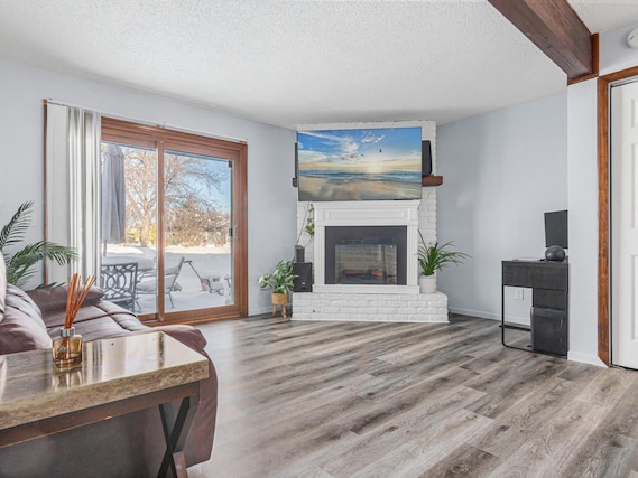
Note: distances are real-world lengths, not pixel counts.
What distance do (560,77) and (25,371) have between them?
437cm

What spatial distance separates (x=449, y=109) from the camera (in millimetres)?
4428

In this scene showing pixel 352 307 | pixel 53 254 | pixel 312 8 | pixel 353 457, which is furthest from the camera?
pixel 352 307

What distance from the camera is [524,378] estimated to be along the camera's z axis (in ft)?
8.42

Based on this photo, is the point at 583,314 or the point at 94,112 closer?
the point at 583,314

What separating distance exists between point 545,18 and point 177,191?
3.68 meters

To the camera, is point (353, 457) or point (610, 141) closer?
point (353, 457)

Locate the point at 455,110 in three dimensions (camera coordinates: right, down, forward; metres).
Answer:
(1.59, -1.50, 4.47)

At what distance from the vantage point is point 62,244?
11.2ft

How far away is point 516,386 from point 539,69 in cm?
272

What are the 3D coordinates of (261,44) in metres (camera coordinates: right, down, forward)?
(-0.43, -1.47, 2.91)

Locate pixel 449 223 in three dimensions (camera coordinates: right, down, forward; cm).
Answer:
(169, -20, 502)

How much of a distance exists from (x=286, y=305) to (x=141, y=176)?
229 cm

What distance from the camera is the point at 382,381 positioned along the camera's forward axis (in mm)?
2527

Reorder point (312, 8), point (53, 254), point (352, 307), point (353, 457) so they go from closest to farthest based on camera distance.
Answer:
point (353, 457) < point (312, 8) < point (53, 254) < point (352, 307)

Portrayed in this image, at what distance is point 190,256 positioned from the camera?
4467 mm

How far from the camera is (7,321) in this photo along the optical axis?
1.32 m

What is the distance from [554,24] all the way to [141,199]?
385 centimetres

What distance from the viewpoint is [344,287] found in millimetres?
4663

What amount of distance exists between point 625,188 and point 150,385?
10.6ft

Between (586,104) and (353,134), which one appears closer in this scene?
(586,104)

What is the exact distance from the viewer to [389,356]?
10.1 ft

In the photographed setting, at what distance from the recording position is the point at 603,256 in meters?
2.79
